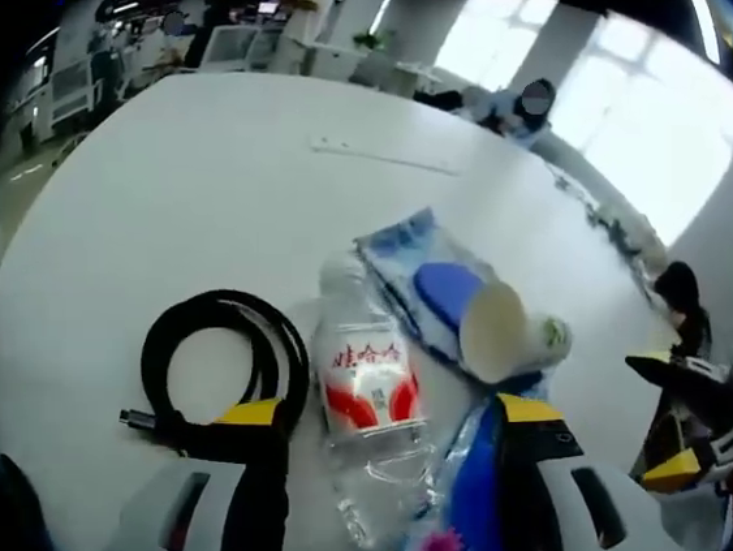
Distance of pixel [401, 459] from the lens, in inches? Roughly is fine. 4 in.
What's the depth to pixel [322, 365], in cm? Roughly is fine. 13 cm.
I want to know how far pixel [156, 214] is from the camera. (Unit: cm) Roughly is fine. 21 cm.
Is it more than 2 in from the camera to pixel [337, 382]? Yep.
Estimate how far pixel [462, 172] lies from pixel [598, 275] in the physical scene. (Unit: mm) 386 mm.
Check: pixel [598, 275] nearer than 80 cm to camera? Yep.
